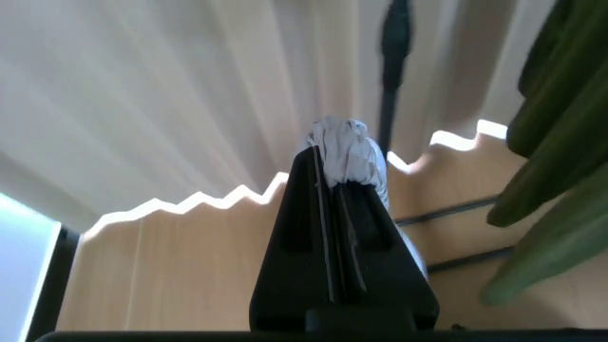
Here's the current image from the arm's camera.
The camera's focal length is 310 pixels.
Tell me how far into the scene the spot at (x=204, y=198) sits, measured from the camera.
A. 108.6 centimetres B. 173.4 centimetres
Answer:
A.
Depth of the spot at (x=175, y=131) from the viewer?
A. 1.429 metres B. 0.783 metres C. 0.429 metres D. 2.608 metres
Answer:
B.
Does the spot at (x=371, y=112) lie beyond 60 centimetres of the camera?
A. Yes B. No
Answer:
A.
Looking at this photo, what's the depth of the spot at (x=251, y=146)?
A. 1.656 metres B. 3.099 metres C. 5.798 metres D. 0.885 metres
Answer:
D.
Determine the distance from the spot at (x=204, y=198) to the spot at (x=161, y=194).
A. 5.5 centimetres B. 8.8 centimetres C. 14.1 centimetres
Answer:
C.
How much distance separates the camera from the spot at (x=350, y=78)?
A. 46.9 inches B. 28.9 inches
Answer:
B.
